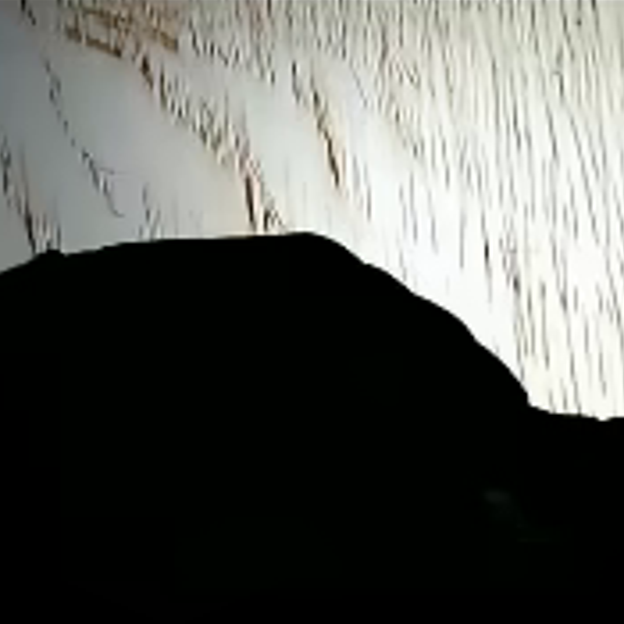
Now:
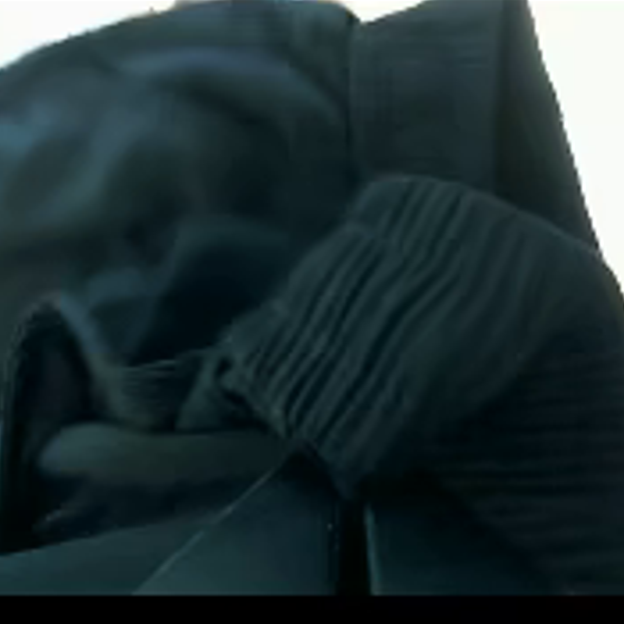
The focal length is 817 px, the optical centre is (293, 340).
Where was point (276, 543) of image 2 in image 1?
on the gripper
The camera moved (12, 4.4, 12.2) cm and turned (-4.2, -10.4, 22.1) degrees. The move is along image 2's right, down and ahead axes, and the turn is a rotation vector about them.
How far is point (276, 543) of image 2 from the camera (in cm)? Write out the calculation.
Match in image 1: it moves with the camera, so can't triangulate
Depth ≈ 11.0 cm
